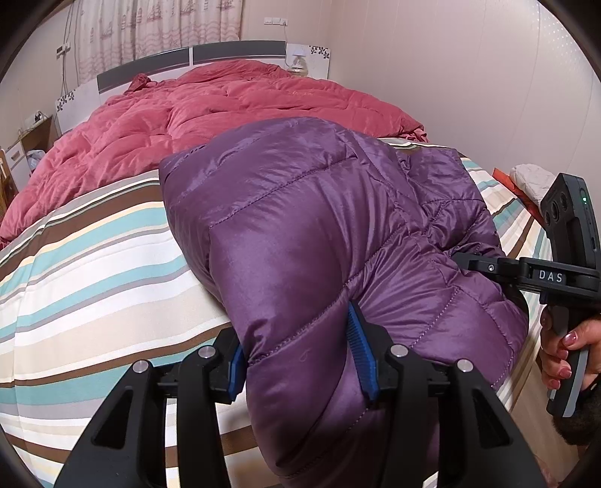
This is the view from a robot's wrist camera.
**Question:** does point <165, 79> sit closer to the lens than the red quilt located at <225, 109> does
**Answer:** no

**Question:** Which one is more distant from the lens: point <224, 91> or point <201, 320>? Answer in a sentence.
**Answer:** Between point <224, 91> and point <201, 320>, the object deeper in the scene is point <224, 91>.

**Question:** Nearer to camera: point <202, 225>, or point <238, 297>? Answer in a sentence.
**Answer:** The nearer to the camera, of point <202, 225> and point <238, 297>, is point <238, 297>.

